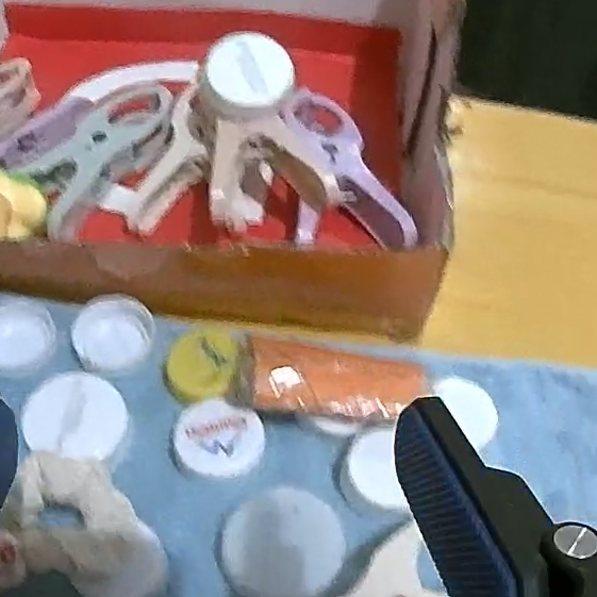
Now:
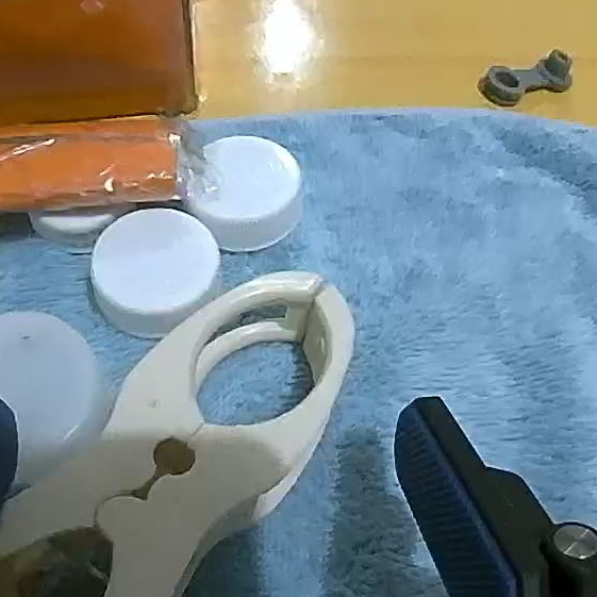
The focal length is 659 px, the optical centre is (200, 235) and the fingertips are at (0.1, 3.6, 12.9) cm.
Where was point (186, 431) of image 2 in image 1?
[410, 592]
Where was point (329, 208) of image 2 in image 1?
[507, 438]
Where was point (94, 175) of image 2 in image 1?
[360, 397]
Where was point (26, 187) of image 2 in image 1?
[310, 398]
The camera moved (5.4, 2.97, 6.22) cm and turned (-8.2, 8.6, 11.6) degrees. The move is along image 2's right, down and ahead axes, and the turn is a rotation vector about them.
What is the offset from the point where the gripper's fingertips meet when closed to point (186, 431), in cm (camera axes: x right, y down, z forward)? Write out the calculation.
Same point in image 1: (410, 592)
Lens distortion: too large to triangulate
Estimated depth ~ 11.9 cm
Right of the camera = (x - centre x) * depth / focal length = (186 - 200) * 11.9 / 659 = -0.3 cm
Down from the camera = (y - centre y) * depth / focal length = (431 - 235) * 11.9 / 659 = 3.5 cm
From the fingertips = (right, down, depth) - fingertips = (-0.3, 3.5, 11.9) - (0.1, 3.6, 12.9) = (-0.4, -0.1, -1.0) cm
Between the fingers? yes
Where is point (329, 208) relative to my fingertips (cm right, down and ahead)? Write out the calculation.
Same point in image 1: (507, 438)
Lens distortion: too large to triangulate
Estimated depth ~ 17.5 cm
Right of the camera = (x - centre x) * depth / focal length = (329 - 200) * 17.5 / 659 = 3.4 cm
Down from the camera = (y - centre y) * depth / focal length = (208 - 235) * 17.5 / 659 = -0.7 cm
From the fingertips = (right, down, depth) - fingertips = (3.4, -0.7, 17.5) - (0.1, 3.6, 12.9) = (3.3, -4.3, 4.6) cm
Between the fingers? no
